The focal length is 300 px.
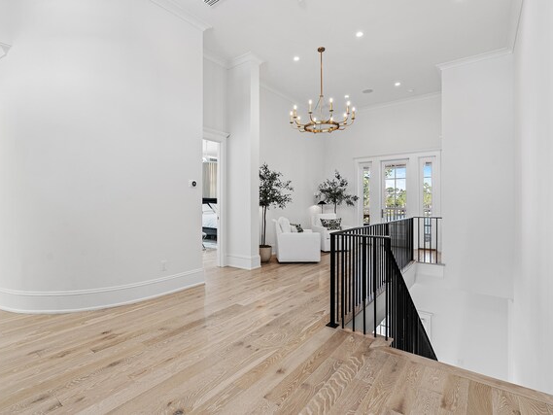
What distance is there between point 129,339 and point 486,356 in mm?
6361

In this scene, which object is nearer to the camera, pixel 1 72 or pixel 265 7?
pixel 1 72

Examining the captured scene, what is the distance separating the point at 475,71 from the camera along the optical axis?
5.44m

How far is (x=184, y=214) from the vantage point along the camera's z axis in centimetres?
408

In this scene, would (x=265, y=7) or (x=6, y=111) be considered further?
(x=265, y=7)

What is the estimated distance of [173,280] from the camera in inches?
153

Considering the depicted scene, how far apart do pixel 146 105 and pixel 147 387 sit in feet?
10.2

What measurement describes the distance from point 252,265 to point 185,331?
8.88 ft

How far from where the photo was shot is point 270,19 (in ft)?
14.2

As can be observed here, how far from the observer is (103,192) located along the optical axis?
331 cm

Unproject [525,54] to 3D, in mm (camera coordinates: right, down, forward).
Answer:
(2889, -1778, 3585)

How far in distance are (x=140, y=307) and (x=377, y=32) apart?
5106mm

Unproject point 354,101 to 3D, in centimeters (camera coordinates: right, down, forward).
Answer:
(198, -272, 773)

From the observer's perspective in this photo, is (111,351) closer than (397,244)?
Yes

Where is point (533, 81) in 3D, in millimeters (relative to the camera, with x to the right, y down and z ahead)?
(2577, -1273, 3102)

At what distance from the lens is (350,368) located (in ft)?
6.88

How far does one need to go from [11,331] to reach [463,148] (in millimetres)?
6780

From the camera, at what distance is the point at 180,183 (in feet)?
13.2

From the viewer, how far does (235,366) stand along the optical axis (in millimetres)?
2097

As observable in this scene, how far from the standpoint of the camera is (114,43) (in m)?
3.37

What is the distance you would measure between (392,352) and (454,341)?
479 cm

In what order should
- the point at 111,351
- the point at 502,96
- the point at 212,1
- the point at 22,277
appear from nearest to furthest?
the point at 111,351
the point at 22,277
the point at 212,1
the point at 502,96

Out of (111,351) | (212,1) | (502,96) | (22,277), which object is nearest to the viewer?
(111,351)
